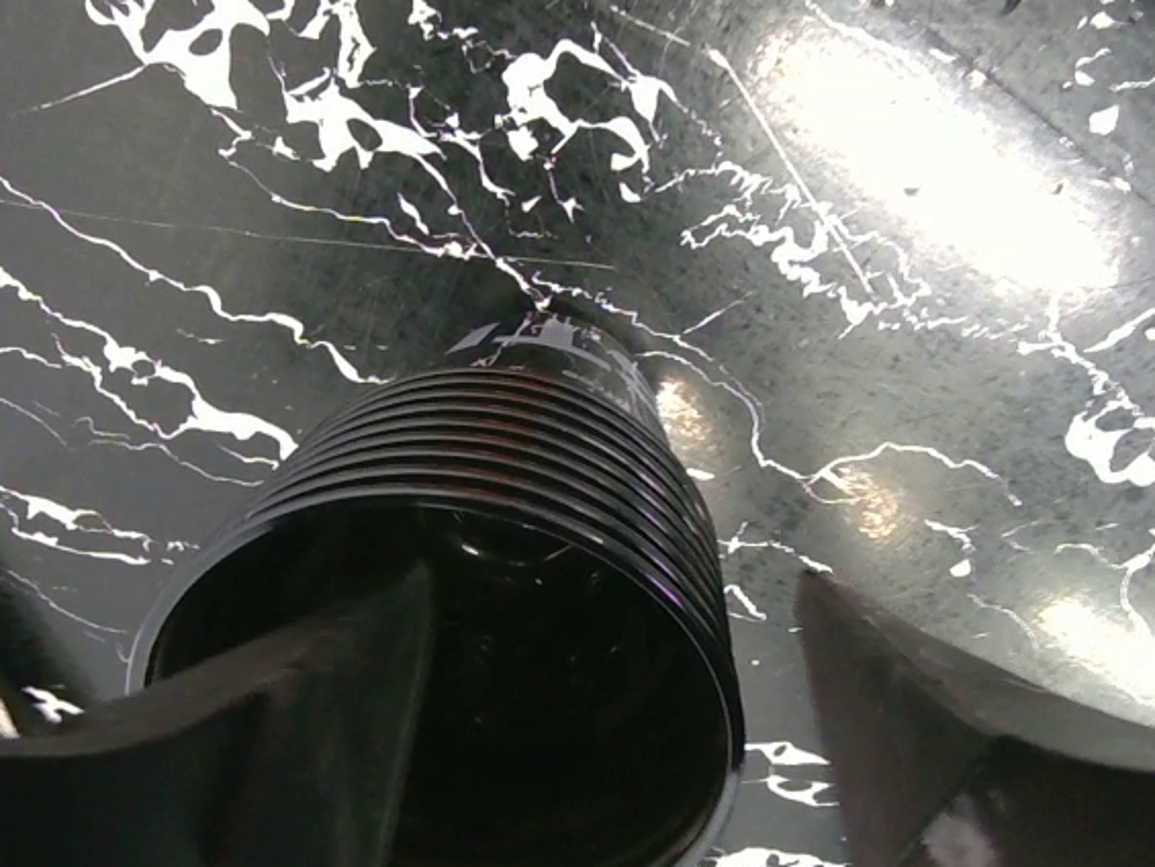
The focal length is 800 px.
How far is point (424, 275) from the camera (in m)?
0.23
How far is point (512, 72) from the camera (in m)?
0.20
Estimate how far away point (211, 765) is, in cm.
6.9
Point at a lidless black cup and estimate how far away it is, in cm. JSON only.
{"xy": [524, 497], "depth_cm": 10.4}
